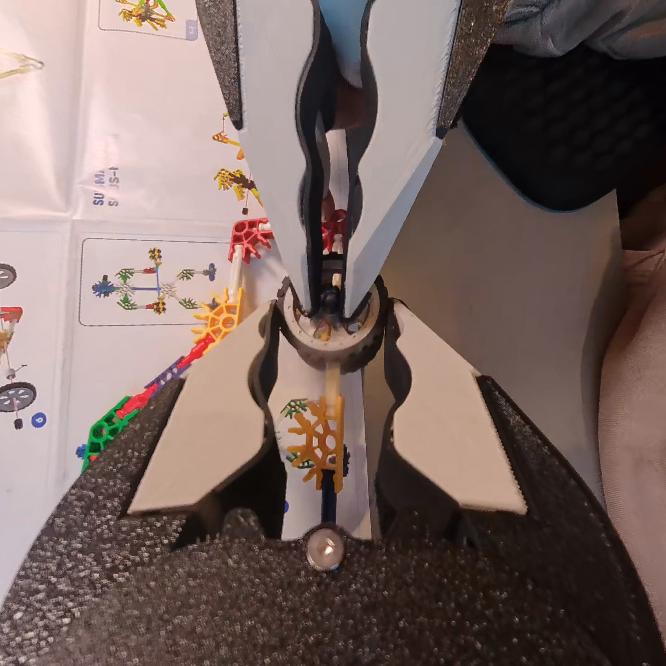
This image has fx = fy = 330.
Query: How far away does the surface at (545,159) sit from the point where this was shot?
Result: About 20.4 cm
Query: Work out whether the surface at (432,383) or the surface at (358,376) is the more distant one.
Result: The surface at (358,376)
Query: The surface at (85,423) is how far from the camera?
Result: About 15.5 cm
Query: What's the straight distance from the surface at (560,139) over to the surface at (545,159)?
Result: About 1.7 cm
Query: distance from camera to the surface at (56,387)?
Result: About 15.5 cm
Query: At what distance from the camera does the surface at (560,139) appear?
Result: About 20.5 cm
